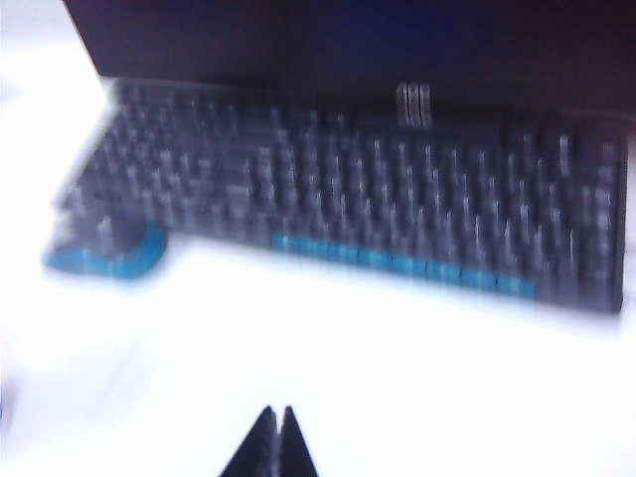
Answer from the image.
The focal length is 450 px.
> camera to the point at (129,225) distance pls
roughly 34.9cm
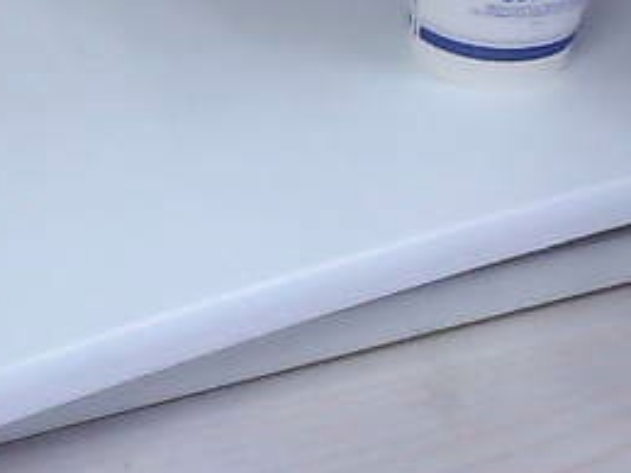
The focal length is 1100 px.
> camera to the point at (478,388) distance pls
roughly 32.6cm
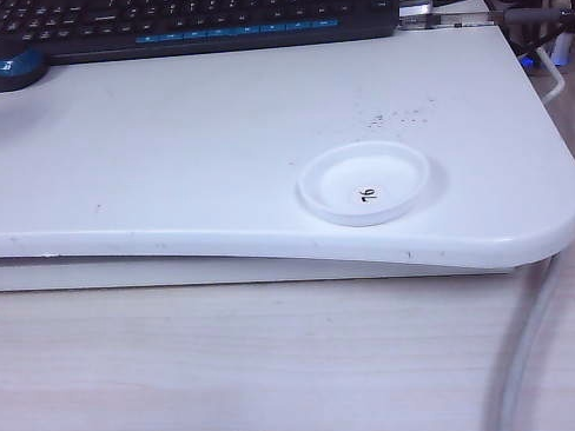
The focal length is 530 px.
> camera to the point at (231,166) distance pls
roughly 32.5cm
